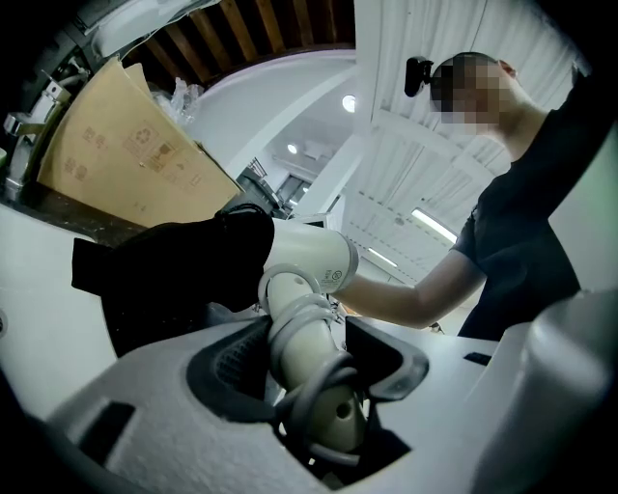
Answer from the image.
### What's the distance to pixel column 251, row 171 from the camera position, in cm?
88.5 cm

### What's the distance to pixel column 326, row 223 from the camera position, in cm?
20.2 cm

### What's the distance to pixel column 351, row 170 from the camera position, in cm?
151.6 cm

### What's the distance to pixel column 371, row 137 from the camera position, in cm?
152.3 cm

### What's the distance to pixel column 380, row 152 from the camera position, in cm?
182.0 cm

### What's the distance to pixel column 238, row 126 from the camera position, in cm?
66.2 cm

